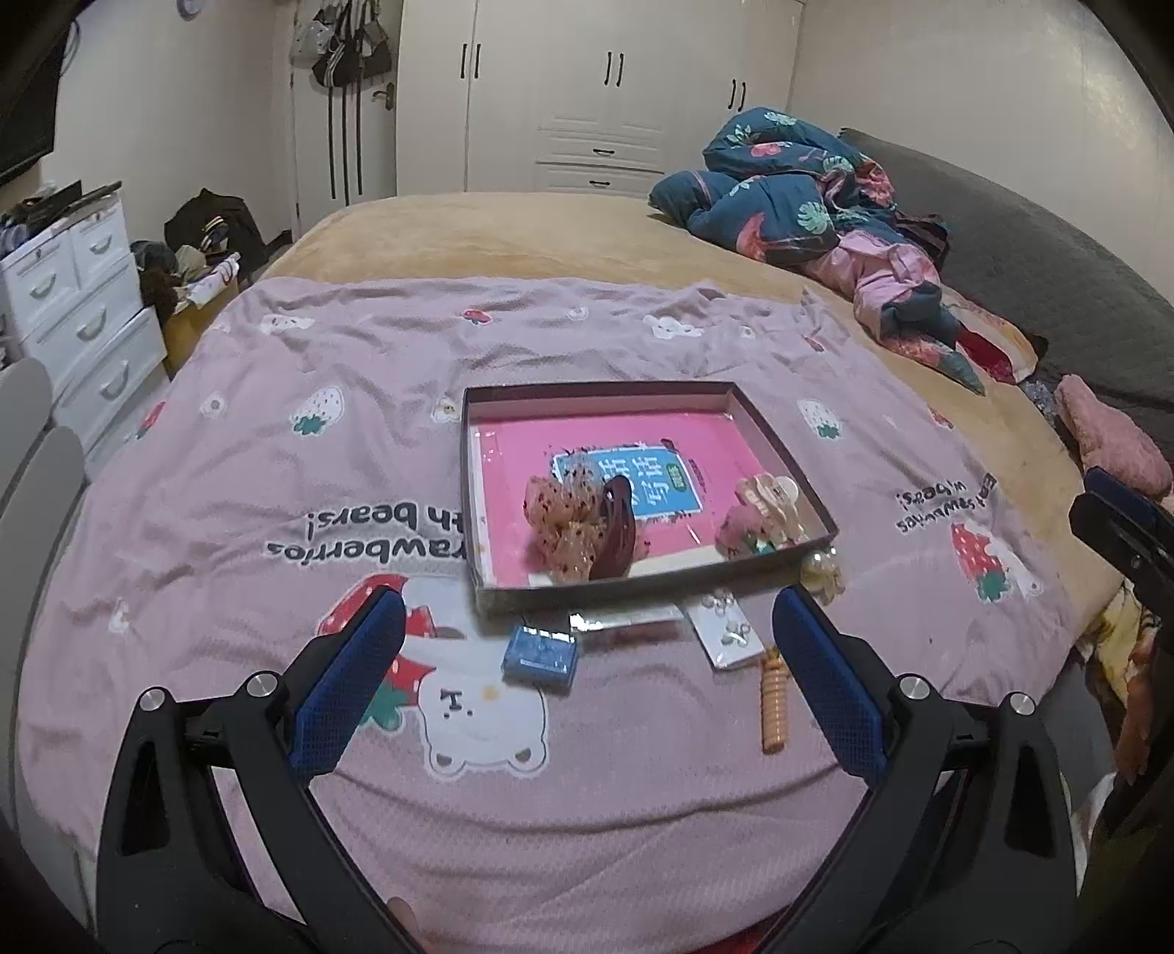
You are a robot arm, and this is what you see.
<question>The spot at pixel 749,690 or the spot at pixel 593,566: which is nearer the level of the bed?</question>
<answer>the spot at pixel 749,690</answer>
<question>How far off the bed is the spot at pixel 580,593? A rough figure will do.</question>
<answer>2cm</answer>
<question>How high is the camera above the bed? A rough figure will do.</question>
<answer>28cm</answer>
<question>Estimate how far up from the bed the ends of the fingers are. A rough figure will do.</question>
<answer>17cm</answer>
